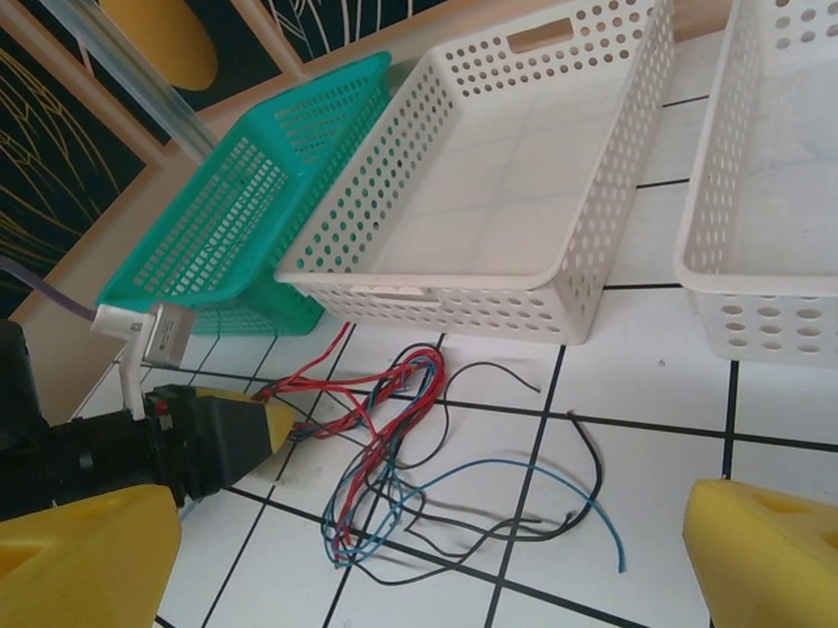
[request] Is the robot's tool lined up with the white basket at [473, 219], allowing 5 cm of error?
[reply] no
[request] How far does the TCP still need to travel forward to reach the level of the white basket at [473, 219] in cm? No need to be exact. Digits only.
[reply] 40
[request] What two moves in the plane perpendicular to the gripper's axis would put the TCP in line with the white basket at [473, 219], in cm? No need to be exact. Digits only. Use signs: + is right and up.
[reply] [5, -6]
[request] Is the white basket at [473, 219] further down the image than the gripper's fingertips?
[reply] no
